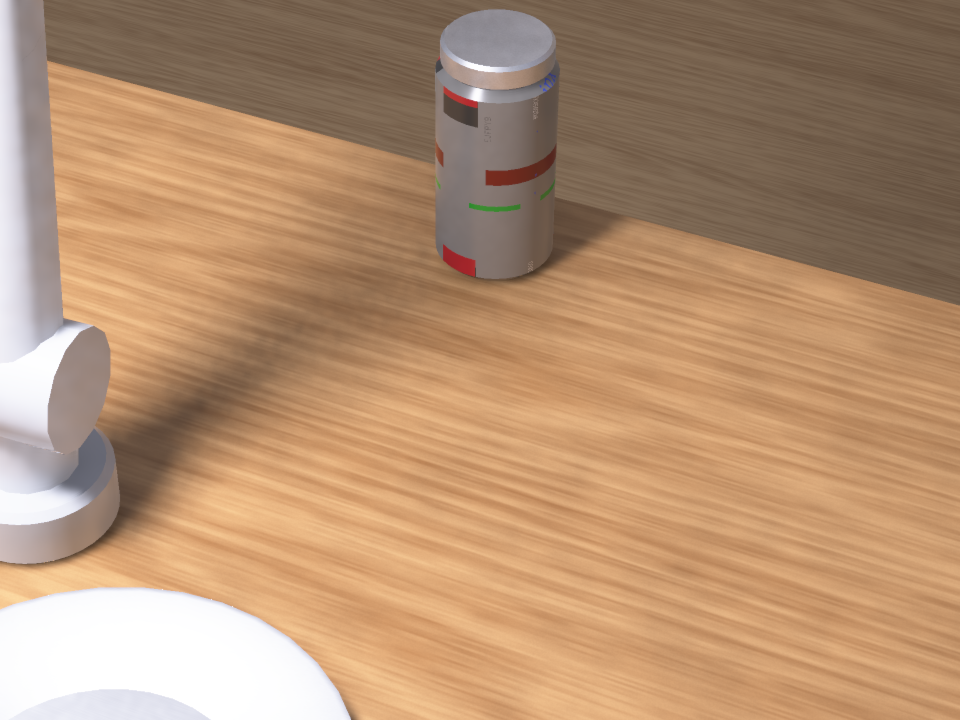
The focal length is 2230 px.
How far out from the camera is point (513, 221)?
1260 mm

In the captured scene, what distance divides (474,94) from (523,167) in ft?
0.179

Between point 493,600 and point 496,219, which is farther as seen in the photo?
point 496,219

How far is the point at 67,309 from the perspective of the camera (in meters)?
1.268

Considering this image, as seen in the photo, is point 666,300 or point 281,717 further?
point 666,300

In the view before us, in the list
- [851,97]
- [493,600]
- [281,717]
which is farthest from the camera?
[851,97]

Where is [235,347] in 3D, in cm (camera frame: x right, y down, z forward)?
(-13.7, -0.7, 124.4)

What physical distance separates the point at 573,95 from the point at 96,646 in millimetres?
1700

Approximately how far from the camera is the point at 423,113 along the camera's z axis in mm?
2635

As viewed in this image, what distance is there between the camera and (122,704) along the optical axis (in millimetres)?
1038

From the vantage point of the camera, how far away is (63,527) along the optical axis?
1099 millimetres

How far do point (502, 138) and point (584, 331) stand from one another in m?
0.121

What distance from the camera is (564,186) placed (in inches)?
99.40

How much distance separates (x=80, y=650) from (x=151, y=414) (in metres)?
0.182

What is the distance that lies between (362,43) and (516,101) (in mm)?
1573

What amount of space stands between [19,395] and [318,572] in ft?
0.572

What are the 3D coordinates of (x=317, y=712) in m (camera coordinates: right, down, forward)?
(-0.074, 0.161, 1.018)

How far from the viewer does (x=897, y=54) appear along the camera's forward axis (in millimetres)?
2747

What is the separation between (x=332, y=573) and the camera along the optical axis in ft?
3.642

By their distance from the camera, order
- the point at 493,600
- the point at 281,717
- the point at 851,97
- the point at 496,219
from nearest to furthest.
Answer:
the point at 281,717 < the point at 493,600 < the point at 496,219 < the point at 851,97

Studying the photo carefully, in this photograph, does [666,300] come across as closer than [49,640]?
No

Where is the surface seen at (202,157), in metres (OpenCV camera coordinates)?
(-0.173, -0.126, 1.385)

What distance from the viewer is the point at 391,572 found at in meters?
1.111
